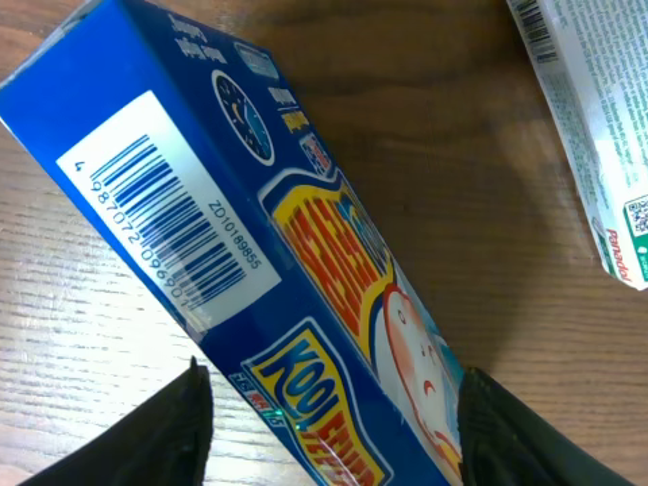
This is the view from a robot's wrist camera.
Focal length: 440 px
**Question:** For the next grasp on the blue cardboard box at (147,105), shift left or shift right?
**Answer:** left

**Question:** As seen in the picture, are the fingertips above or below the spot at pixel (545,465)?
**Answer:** above

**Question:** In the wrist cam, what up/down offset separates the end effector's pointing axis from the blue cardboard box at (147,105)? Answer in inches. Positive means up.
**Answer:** 2.5

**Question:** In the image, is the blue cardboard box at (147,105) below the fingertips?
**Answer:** no

